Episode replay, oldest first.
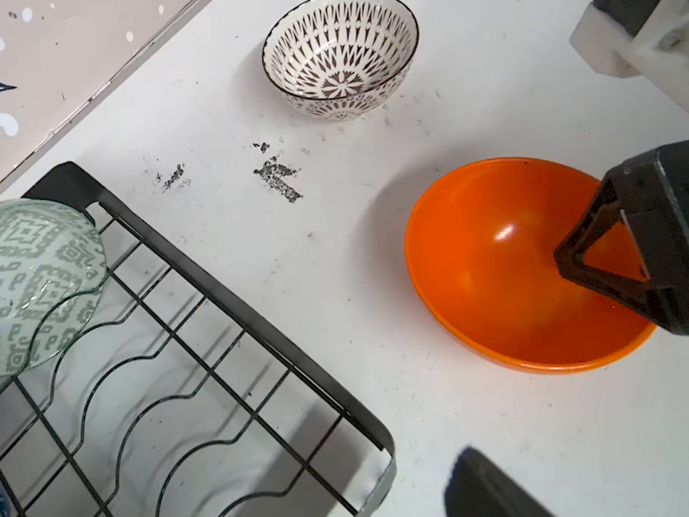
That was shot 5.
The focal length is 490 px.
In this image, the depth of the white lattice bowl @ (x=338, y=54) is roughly 418 millimeters.
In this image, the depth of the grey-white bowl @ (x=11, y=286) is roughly 313 millimeters.
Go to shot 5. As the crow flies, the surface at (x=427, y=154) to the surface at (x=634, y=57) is 159 millimeters.
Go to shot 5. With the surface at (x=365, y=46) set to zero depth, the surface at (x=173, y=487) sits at -125 millimeters.
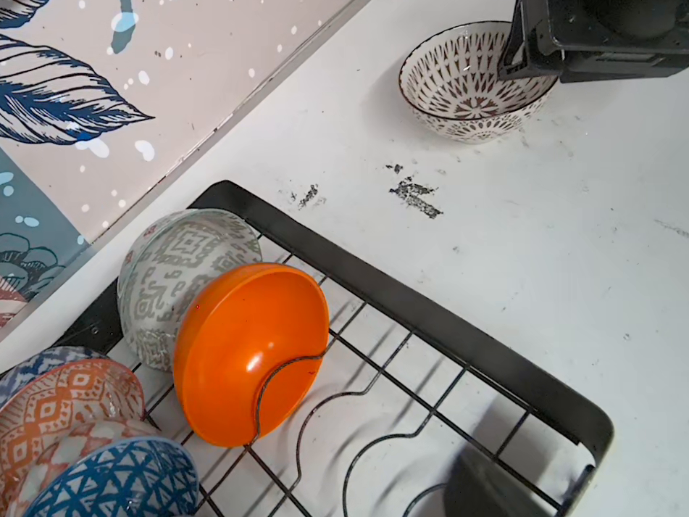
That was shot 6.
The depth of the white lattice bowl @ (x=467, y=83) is 475 millimeters.
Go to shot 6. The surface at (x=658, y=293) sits 373 millimeters from the camera.
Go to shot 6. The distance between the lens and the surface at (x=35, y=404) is 265 millimeters.
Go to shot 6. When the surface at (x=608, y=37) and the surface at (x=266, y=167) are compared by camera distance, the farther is the surface at (x=266, y=167).
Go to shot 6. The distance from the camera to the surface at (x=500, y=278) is 392 millimeters.
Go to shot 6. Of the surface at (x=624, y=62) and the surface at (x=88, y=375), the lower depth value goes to the surface at (x=88, y=375).
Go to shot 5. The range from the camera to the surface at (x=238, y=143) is 407 millimeters.
